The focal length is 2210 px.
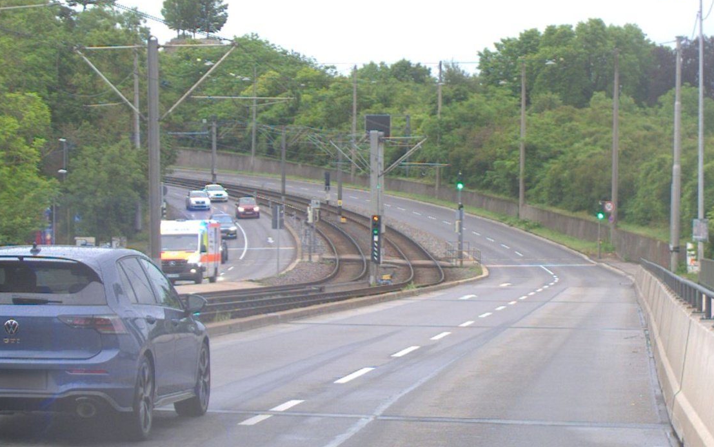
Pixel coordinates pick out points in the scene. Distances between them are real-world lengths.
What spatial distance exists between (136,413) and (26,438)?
1.16m

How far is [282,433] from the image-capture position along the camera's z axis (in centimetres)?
1704

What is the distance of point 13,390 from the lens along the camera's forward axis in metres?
15.0

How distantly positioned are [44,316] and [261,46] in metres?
36.7

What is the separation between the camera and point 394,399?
2088 cm

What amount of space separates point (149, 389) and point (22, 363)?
1.17 metres

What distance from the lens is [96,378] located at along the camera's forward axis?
49.8 feet

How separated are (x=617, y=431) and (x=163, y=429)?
12.0ft

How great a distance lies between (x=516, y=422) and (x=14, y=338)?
5148 mm

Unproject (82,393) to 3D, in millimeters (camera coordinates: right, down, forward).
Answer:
(-1889, 1160, 15158)

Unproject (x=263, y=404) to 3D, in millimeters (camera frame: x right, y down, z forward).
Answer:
(-859, 1640, 20212)

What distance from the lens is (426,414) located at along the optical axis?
19.4 m

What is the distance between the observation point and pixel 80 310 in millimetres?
15264

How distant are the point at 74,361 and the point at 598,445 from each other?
4.20m

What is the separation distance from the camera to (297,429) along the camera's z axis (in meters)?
17.6

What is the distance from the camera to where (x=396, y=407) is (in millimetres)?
20175

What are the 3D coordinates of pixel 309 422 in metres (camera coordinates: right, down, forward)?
(-0.39, 1.63, 18.34)

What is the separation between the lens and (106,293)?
50.4ft
